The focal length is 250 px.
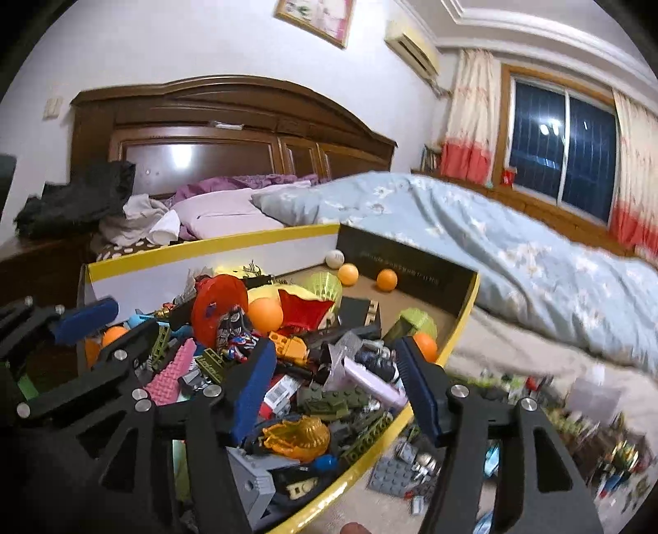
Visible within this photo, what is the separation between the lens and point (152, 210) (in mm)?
565

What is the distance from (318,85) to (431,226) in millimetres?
1132

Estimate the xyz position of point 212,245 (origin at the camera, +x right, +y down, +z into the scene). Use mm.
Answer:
(-178, -43, 335)

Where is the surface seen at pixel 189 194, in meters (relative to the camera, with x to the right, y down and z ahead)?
(-0.494, -0.273, 0.723)

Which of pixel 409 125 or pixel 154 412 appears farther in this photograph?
pixel 409 125

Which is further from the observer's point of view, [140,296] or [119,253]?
[119,253]

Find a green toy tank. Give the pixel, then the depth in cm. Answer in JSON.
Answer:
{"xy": [332, 396], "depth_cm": 14.9}

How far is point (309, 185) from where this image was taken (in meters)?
1.13

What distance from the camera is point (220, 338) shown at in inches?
7.33

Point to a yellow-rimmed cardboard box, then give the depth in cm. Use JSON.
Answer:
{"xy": [214, 240], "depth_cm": 33.6}

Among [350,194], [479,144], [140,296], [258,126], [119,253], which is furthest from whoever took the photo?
[479,144]

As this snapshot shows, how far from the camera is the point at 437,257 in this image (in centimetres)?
43.0

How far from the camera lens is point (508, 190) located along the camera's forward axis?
6.186 feet

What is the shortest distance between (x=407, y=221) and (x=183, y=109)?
94.6 centimetres

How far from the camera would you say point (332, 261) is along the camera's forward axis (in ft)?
1.76

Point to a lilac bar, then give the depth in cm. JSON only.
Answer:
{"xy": [372, 384], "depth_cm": 16.2}

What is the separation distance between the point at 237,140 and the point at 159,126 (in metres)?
0.35

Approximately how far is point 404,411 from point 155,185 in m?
0.92

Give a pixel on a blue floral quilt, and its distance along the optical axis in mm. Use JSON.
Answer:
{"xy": [514, 242], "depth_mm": 540}

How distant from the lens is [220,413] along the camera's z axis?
68 mm

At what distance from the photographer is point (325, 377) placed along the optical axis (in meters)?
0.17
